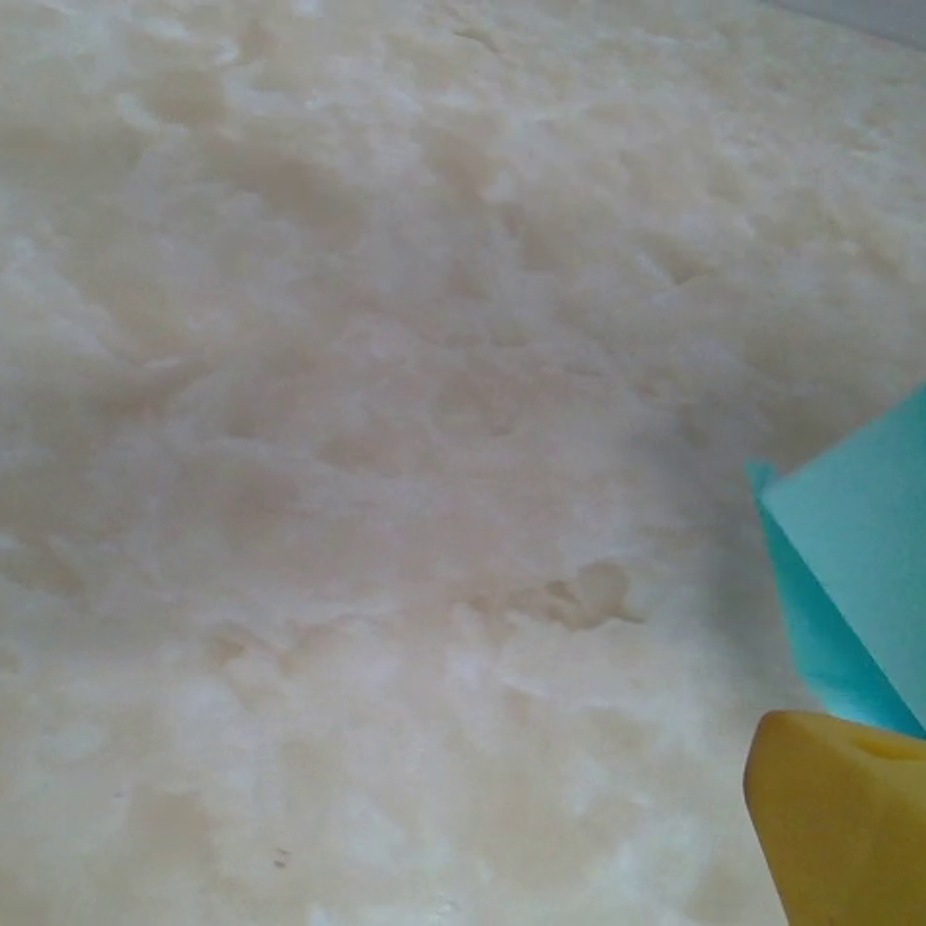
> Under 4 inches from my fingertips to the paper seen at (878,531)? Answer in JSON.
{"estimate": false}
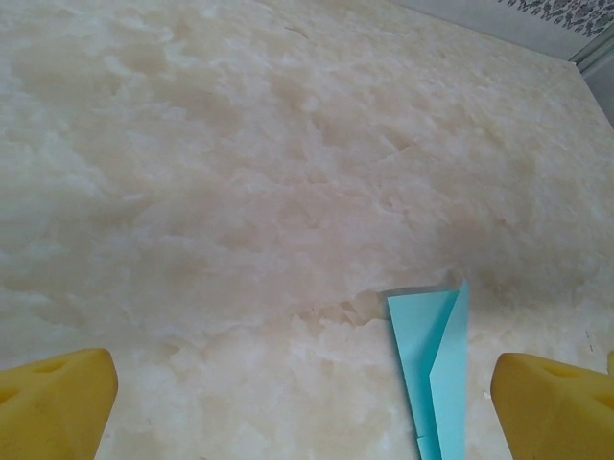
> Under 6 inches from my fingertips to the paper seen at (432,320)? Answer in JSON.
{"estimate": false}
